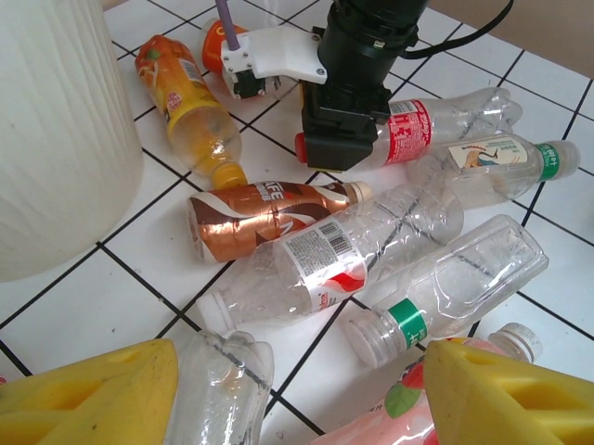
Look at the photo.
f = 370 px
camera distance the orange bottle at pixel (186,102) minus the spot at (542,266) (meters) = 0.058
distance camera to the green-collared bottle at pixel (455,287) (meters) = 0.268
the pink-labelled bottle at pixel (370,422) distance from lens (meters) = 0.219
z offset the red-labelled bottle at pixel (437,125) from the white tiles at pixel (93,297) (meters) = 0.065
est. distance the orange bottle at pixel (186,102) to the brown coffee bottle at pixel (269,213) (meters) = 0.142
the brown coffee bottle at pixel (269,213) vs the bin at pixel (56,139) nearer camera = bin
